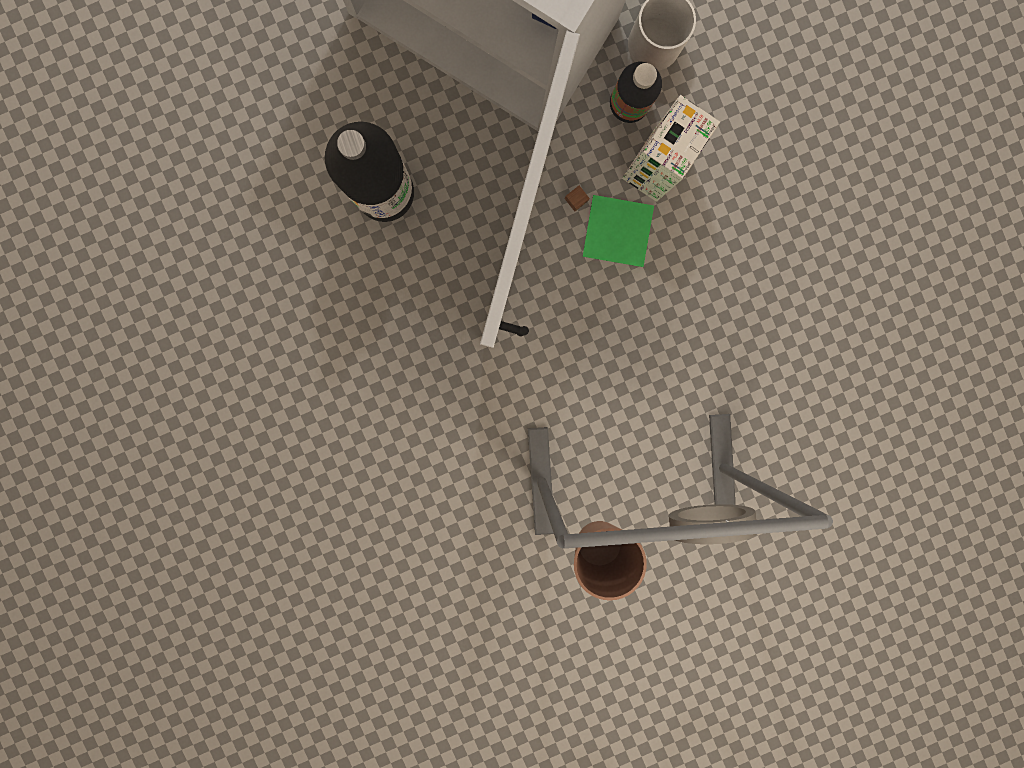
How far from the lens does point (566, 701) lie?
133.3 centimetres

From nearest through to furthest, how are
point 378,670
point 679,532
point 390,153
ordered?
point 679,532 < point 390,153 < point 378,670

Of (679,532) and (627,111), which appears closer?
(679,532)

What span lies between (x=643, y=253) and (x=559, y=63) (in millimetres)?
478

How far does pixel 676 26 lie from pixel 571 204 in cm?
30.1

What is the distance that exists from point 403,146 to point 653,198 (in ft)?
1.237

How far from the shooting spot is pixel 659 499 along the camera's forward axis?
1323 mm

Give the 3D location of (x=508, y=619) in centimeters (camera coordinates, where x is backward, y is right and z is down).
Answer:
(-132.5, -0.5, 35.7)

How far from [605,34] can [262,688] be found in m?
1.081

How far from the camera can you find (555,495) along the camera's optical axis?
1319 mm

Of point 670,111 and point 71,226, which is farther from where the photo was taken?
point 71,226

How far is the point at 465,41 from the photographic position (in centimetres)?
127.0

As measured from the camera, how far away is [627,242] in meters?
1.301

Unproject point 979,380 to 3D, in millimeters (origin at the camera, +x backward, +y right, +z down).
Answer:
(-1326, 709, -5)

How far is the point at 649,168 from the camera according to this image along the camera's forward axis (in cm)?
116.9

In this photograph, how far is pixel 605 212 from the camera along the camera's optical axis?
129.8 cm

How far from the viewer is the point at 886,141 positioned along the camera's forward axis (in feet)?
4.289
